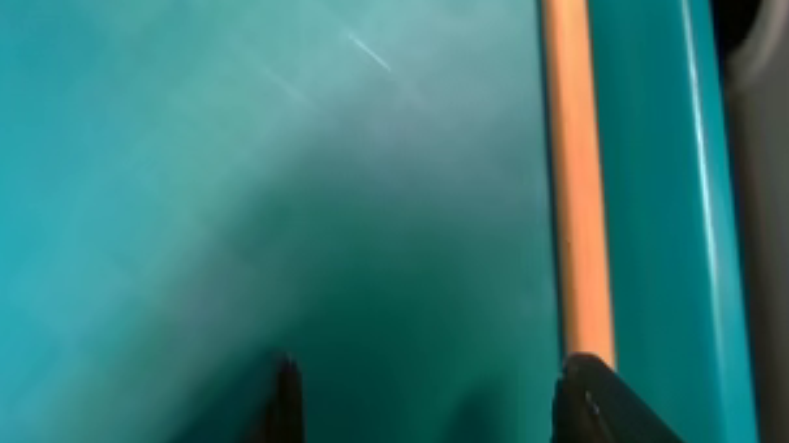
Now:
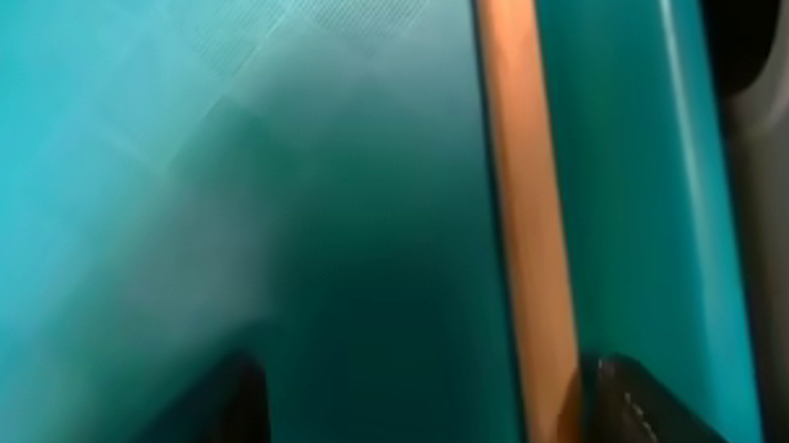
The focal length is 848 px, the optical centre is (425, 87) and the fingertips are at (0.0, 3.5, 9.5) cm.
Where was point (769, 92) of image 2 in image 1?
[757, 44]
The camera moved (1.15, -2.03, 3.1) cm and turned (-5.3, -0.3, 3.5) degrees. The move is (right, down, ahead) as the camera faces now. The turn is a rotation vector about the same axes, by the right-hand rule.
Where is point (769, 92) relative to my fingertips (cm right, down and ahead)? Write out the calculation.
Same point in image 1: (757, 44)
Lens distortion: small
Corrected for the turn = (757, 44) rotated by (5.3, 0.3, -3.5) degrees = (760, -56)
Parallax in y = -56 - 92 = -148 px
Pixels from centre = -56 - 87 = -143 px
Depth = (focal length * move down - pixels from centre * move ahead) / parallax = (848 * (-2.03) - (-143) * 3.1) / (-148) = (-1721.44 - (-443.3)) / (-148) = -1278.14 / (-148) = 8.6 cm
Right of the camera = (x - centre x) * depth / focal length = (769 - 425) * 8.6 / 848 = 3.5 cm
Down from the camera = (y - centre y) * depth / focal length = (92 - 87) * 8.6 / 848 = 0.1 cm
From the fingertips = (right, down, depth) - fingertips = (3.5, 0.1, 8.6) - (0.0, 3.5, 9.5) = (3.5, -3.4, -0.9) cm
If I closed now, would that point be between the fingertips? no
